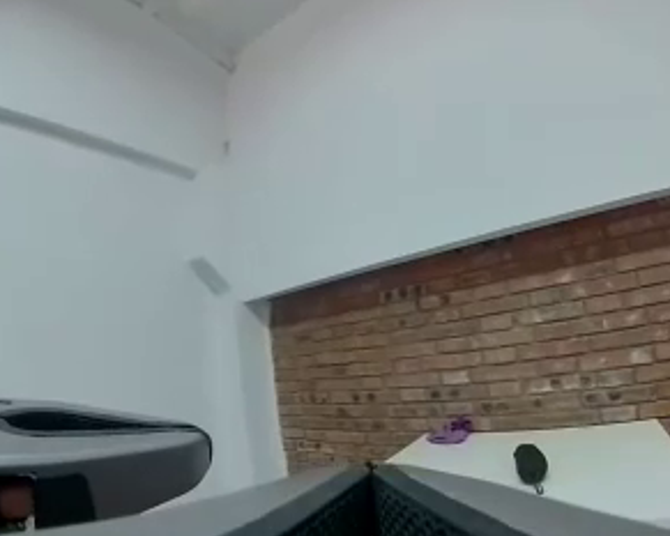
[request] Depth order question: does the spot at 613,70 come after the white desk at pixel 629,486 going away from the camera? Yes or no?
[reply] Yes
